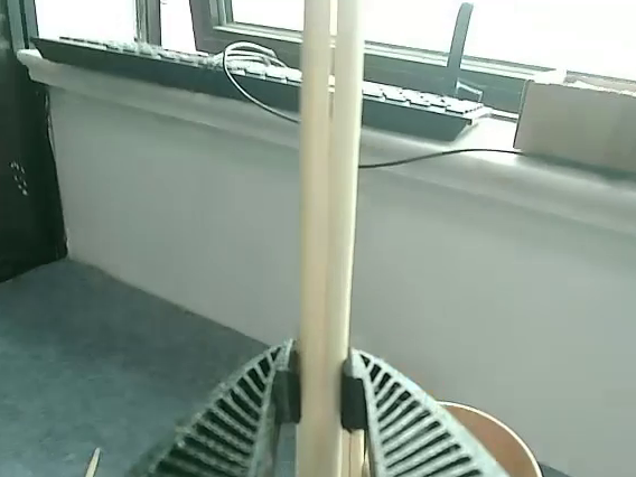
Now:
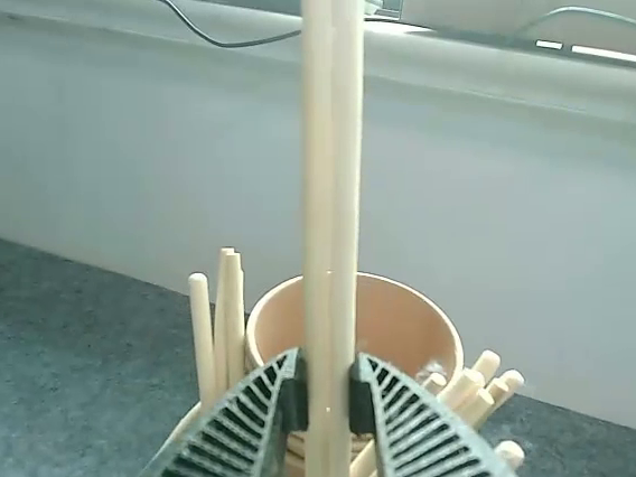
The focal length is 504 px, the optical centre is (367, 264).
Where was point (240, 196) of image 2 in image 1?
hidden
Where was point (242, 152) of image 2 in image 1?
hidden
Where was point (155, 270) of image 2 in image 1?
hidden
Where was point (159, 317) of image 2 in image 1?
hidden
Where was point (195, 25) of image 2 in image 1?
hidden
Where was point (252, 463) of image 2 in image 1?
on the gripper
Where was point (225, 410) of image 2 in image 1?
on the gripper
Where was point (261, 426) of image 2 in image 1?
on the gripper
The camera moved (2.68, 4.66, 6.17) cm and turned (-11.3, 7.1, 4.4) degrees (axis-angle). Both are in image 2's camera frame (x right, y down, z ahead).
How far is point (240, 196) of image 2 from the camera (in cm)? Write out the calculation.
Match in image 1: hidden, so can't triangulate
Depth ~ 55.8 cm
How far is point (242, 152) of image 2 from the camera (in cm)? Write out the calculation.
Match in image 1: hidden, so can't triangulate
Depth ~ 53.3 cm
